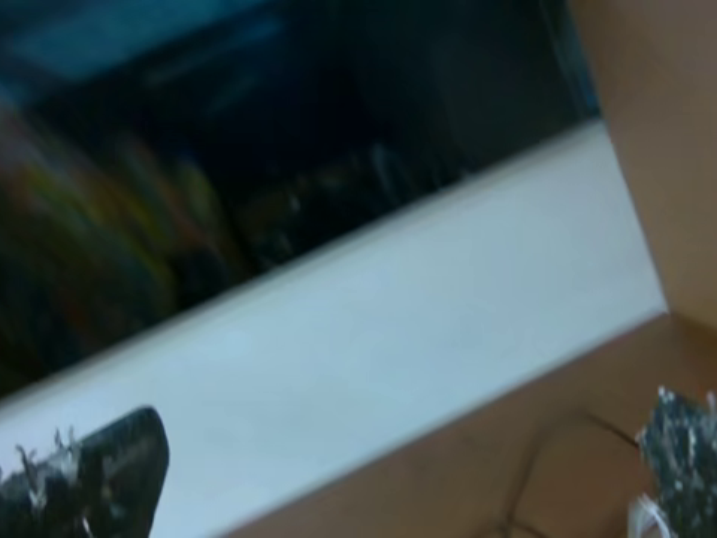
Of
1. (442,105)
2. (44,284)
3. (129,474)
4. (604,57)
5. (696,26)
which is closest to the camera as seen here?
(129,474)

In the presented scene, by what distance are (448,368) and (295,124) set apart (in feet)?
1.705

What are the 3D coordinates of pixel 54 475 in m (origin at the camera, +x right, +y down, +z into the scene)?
(-0.043, 0.030, 0.072)

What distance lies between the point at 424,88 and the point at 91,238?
660 mm

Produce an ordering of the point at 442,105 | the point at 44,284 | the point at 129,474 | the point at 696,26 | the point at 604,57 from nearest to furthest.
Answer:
the point at 129,474 < the point at 696,26 < the point at 604,57 < the point at 442,105 < the point at 44,284

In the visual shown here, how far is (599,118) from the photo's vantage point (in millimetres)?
820

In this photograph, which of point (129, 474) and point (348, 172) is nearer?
point (129, 474)

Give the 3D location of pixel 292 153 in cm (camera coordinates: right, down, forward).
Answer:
(-11.8, -21.0, 88.7)

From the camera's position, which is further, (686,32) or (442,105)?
(442,105)

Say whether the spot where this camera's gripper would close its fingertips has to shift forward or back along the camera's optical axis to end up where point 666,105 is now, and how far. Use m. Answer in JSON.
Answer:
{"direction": "forward", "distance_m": 0.553}

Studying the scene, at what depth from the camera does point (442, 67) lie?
85.3 centimetres

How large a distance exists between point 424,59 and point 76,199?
2.224 ft

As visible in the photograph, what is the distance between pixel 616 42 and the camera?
69.2cm

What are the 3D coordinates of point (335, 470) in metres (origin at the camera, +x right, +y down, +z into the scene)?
(-0.040, 0.365, 0.884)

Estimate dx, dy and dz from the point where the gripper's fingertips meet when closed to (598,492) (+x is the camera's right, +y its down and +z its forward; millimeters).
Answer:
(294, 245, 490)

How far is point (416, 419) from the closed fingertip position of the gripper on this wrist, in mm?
825

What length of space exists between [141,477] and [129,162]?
92.5 centimetres

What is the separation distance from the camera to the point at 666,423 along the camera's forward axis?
0.272 ft

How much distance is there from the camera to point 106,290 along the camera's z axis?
91.0cm

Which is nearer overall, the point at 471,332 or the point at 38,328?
the point at 471,332

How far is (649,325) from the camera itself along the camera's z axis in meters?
0.857

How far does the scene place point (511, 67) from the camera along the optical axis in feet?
2.766

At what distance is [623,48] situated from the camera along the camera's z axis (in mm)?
685

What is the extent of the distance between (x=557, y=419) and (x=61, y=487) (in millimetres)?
789

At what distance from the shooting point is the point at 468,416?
34.15 inches

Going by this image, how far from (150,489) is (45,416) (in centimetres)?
91.1

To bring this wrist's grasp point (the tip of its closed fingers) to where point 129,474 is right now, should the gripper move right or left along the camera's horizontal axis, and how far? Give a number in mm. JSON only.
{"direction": "left", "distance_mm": 46}
